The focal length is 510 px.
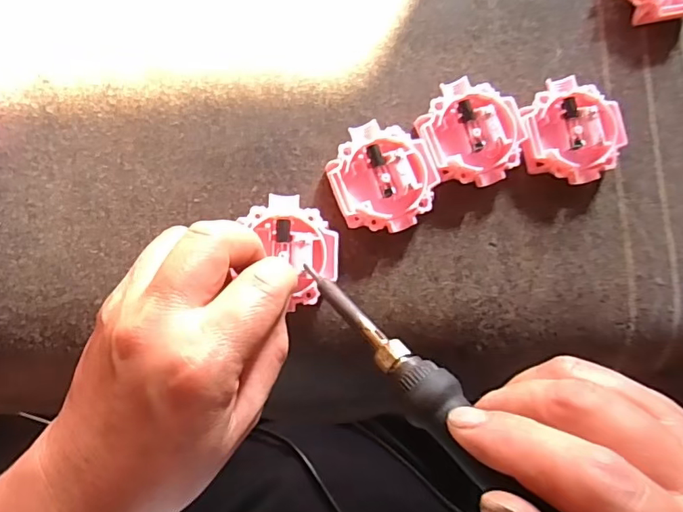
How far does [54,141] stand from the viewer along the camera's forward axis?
23.9 centimetres

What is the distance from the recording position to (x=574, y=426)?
177 millimetres

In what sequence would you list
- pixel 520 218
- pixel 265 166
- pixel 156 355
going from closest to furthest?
pixel 156 355 < pixel 265 166 < pixel 520 218

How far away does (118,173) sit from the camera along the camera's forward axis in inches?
9.63

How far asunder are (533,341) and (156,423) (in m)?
0.200

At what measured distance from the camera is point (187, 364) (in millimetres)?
174

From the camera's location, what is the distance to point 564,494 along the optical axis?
0.158 meters

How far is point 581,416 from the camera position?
0.580ft

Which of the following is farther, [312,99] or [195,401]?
[312,99]

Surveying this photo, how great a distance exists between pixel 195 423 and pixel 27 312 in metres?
0.117

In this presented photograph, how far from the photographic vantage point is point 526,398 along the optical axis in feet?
0.621

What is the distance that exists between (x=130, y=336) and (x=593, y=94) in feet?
0.862

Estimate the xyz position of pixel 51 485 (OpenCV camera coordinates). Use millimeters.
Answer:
(-112, 89, 189)

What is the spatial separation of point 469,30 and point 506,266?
0.430 feet

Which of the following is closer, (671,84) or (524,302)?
(524,302)

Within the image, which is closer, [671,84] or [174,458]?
[174,458]

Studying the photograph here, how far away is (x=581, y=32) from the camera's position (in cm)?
30.6

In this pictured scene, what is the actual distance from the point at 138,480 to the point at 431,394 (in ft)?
0.364

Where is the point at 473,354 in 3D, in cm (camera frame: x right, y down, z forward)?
(6.7, 5.1, 28.4)

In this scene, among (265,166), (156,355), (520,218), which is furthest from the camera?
(520,218)

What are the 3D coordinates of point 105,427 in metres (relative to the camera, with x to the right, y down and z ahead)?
(-0.087, 0.063, 0.181)

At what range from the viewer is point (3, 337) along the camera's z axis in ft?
0.757

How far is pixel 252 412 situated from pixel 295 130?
5.59 inches
